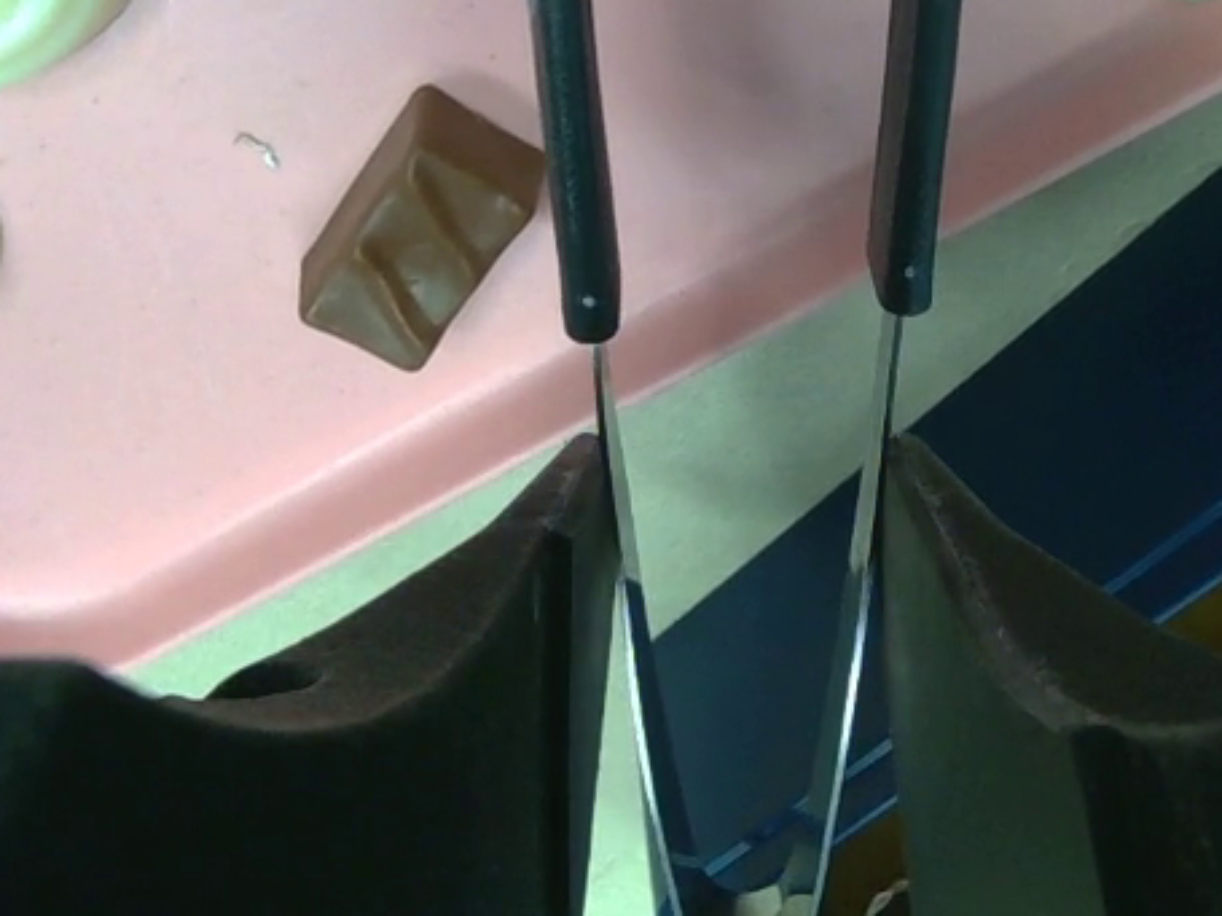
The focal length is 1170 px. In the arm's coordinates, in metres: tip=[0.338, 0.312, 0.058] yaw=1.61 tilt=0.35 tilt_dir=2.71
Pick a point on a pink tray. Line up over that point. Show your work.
Pink tray: pixel (38, 479)
Spot straight below the gripper: (715, 323)
Gap right in the picture ≈ -0.107 m
Gap up in the picture ≈ -0.025 m
Picture right, in the arm's axes = (cos(yaw), sin(yaw)) = (cos(1.61), sin(1.61)) = (-0.039, 0.999)
Picture up, in the arm's axes = (-sin(yaw), cos(yaw)) = (-0.999, -0.039)
Move = gap right × picture right + gap up × picture up = -0.107 × (-0.039, 0.999) + (-0.025) × (-0.999, -0.039) = (0.029, -0.106) m
New position = tip + move = (0.338, 0.312) + (0.029, -0.106) = (0.367, 0.206) m
Length of the move = √(0.029² + (-0.106)²) = 0.110 m
Lined up to begin with (within 0.02 m)? 0.110 ≥ 0.02, so no
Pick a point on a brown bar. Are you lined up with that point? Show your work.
Brown bar: pixel (433, 210)
Spot straight below the gripper: (715, 323)
Gap right in the picture ≈ -0.037 m
Gap up in the picture ≈ 0.025 m
Picture right, in the arm's axes = (cos(yaw), sin(yaw)) = (cos(1.61), sin(1.61)) = (-0.039, 0.999)
Picture up, in the arm's axes = (-sin(yaw), cos(yaw)) = (-0.999, -0.039)
Move = gap right × picture right + gap up × picture up = -0.037 × (-0.039, 0.999) + 0.025 × (-0.999, -0.039) = (-0.024, -0.038) m
New position = tip + move = (0.338, 0.312) + (-0.024, -0.038) = (0.314, 0.274) m
Length of the move = √((-0.024)² + (-0.038)²) = 0.045 m
Lined up (within 0.02 m)? 0.045 ≥ 0.02, so no
